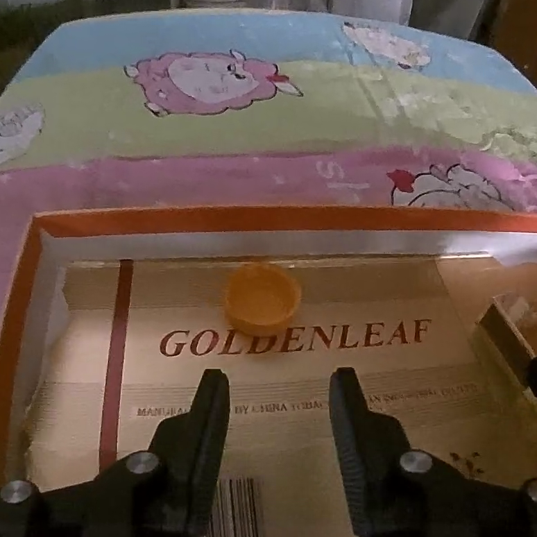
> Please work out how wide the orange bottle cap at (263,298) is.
3.0 centimetres
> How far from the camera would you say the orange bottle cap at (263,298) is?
17.0 centimetres
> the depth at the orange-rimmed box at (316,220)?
17.9 centimetres
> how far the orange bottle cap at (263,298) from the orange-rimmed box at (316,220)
4.0 centimetres
